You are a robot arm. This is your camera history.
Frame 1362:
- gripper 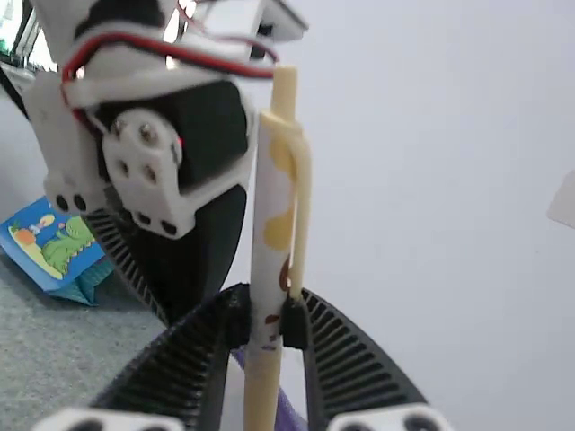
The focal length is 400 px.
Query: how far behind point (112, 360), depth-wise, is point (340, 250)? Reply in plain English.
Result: Relative to point (112, 360), point (340, 250) is further back by 129 mm.
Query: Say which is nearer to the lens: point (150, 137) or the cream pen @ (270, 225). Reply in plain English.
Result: Of point (150, 137) and the cream pen @ (270, 225), the camera is closer to the cream pen @ (270, 225).
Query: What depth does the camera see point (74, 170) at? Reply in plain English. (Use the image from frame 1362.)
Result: The depth of point (74, 170) is 170 mm.
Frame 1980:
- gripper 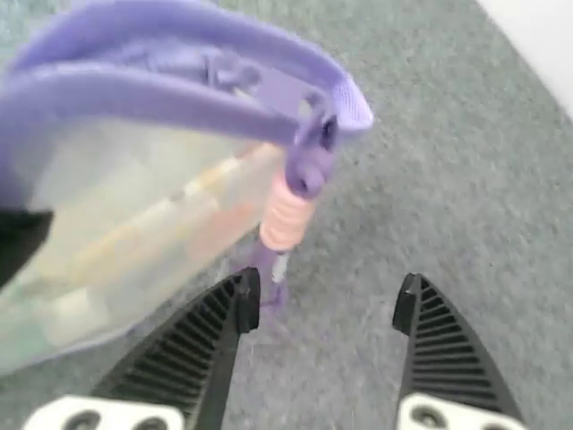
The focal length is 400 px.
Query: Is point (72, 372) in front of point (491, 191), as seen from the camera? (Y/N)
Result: Y
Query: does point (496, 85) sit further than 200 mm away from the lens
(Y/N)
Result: Y
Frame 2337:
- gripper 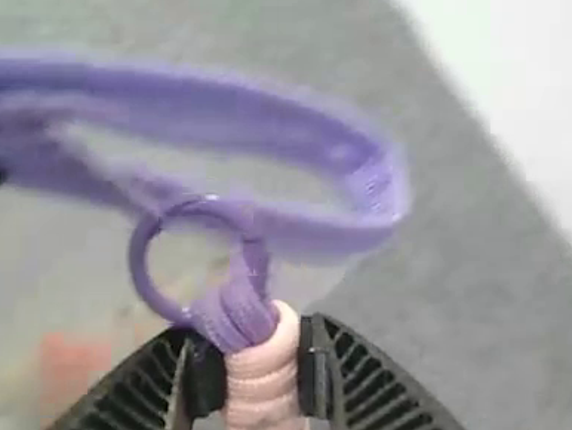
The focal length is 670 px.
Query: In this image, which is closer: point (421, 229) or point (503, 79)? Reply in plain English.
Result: Between point (421, 229) and point (503, 79), the one more in the foreground is point (421, 229).
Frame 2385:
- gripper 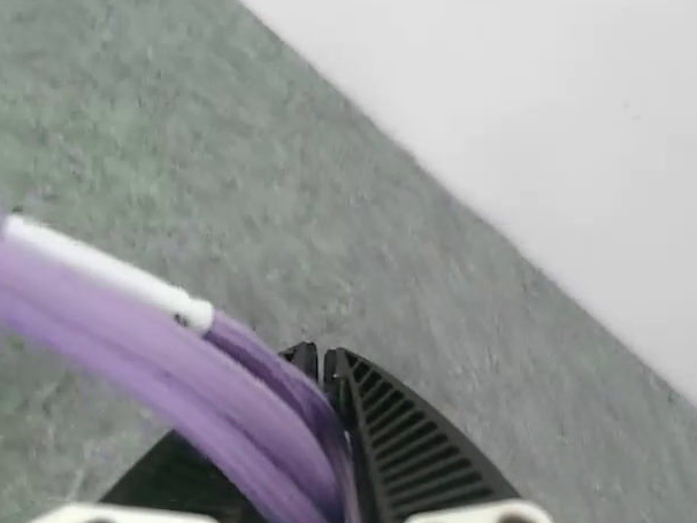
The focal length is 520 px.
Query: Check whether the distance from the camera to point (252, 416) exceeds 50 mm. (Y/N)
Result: Y
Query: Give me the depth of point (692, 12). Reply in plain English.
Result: From the lens, point (692, 12) is about 253 mm away.
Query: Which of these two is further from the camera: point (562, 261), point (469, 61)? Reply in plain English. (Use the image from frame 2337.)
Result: Of point (562, 261) and point (469, 61), the one farther from the camera is point (469, 61).
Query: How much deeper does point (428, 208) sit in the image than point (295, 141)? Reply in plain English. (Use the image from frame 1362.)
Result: The range offset of point (428, 208) beyond point (295, 141) is 406 mm.
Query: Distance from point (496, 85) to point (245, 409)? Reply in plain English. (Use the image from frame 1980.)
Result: The distance from point (245, 409) to point (496, 85) is 350 mm.
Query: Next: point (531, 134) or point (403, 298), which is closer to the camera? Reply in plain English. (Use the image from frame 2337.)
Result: For point (531, 134) versus point (403, 298), closer to the camera is point (403, 298).
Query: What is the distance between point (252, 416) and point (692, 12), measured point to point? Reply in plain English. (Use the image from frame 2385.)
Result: Between point (252, 416) and point (692, 12), the distance is 296 mm.
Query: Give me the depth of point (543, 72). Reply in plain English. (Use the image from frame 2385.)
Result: The range from the camera to point (543, 72) is 307 mm.
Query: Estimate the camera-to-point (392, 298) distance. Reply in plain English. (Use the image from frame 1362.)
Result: The estimated depth of point (392, 298) from the camera is 494 mm.
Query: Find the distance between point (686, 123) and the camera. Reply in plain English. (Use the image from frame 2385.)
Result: In camera coordinates, point (686, 123) has a depth of 289 mm.
